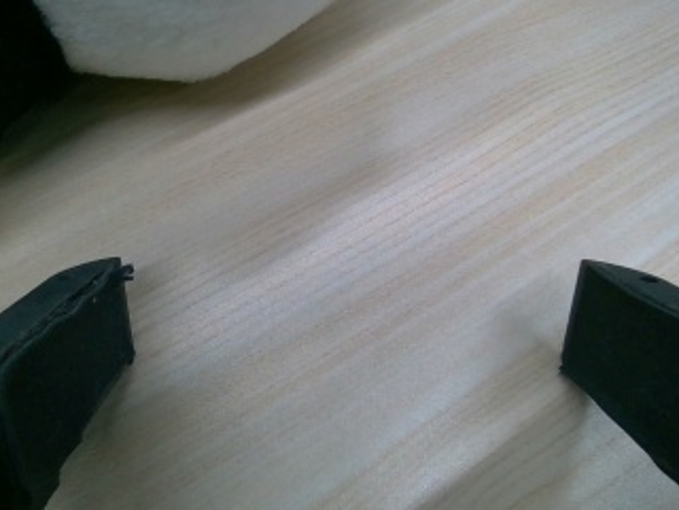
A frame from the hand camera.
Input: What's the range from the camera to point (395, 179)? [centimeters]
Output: Roughly 12.2 cm from the viewpoint.
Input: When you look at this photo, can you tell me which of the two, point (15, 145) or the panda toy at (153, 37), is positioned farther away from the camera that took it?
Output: Point (15, 145) is deeper.
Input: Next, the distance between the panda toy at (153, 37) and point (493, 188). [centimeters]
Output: ~9.0 cm
